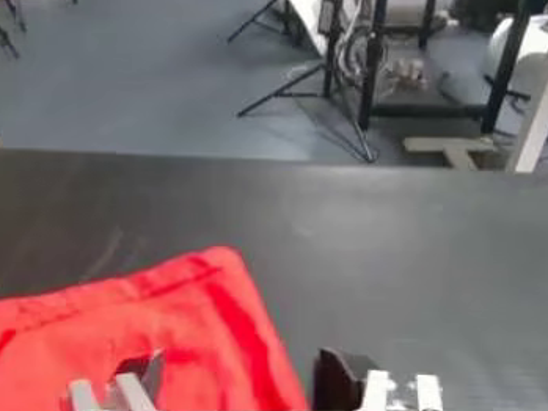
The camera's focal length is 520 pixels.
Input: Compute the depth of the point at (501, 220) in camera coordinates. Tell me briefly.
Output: About 31.5 cm.
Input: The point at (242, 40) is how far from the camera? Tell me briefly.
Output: Looks like 307.2 cm.
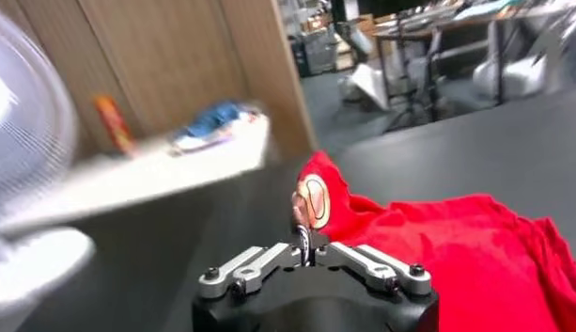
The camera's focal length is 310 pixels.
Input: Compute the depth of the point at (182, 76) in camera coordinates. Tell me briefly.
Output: About 129.6 cm.
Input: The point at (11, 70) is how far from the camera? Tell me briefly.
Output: Looks like 46.3 cm.
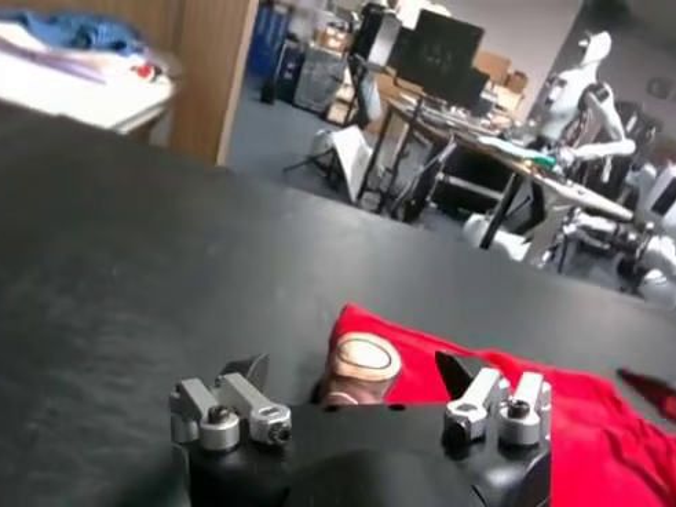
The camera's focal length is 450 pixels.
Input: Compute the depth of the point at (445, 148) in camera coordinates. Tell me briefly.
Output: About 215.3 cm.
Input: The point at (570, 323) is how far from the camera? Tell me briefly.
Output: Looks like 52.0 cm.
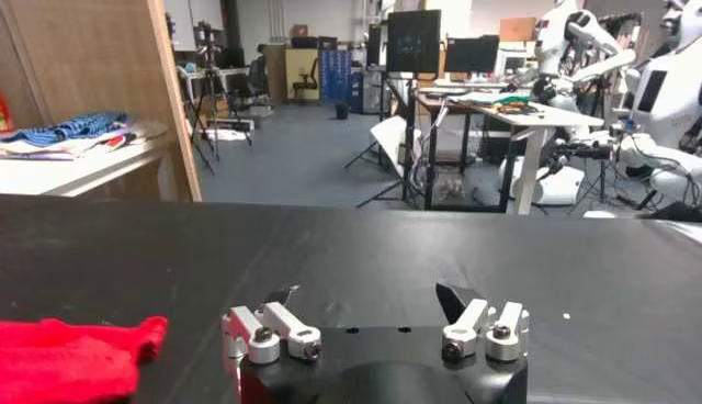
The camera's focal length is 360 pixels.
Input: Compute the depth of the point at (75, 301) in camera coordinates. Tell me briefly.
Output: About 38.9 cm.
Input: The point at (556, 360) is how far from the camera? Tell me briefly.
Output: Looks like 31.5 cm.
